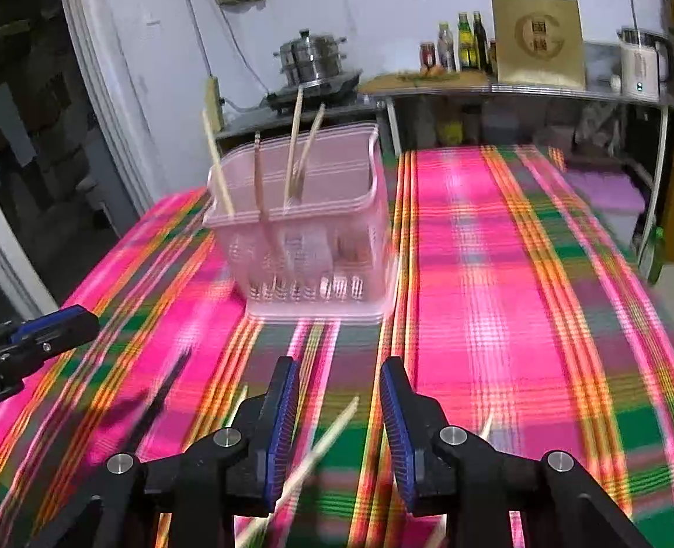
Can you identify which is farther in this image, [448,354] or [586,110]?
[586,110]

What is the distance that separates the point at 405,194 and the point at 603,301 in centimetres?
30.2

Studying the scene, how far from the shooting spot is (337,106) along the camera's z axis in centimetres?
116.5

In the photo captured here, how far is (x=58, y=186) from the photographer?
233.2cm

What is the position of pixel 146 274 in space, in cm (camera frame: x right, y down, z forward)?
(-27.7, 0.0, 47.3)

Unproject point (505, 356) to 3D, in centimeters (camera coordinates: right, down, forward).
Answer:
(12.5, 6.1, 24.2)

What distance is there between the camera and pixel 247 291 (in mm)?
328

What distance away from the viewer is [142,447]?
0.241 metres

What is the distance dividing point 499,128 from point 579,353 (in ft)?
4.449

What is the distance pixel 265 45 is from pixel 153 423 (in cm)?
176.6

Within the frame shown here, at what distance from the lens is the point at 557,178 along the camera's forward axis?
0.436m

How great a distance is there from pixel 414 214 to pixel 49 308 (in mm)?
1094

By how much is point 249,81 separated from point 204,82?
32.7 cm

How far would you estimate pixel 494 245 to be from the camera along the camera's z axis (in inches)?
13.72

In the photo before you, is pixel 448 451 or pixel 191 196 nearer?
pixel 448 451

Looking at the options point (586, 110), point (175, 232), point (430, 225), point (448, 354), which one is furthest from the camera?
point (586, 110)

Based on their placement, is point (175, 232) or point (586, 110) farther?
point (586, 110)

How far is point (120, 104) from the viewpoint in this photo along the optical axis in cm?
100.4

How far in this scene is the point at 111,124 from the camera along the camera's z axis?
41.84 inches

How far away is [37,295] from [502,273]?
1.180m

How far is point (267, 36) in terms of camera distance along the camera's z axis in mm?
1455

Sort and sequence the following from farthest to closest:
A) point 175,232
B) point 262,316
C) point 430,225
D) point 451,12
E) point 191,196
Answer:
point 451,12, point 191,196, point 175,232, point 430,225, point 262,316

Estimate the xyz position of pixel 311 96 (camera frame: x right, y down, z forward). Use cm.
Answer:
(-9.2, -63.5, 117.1)
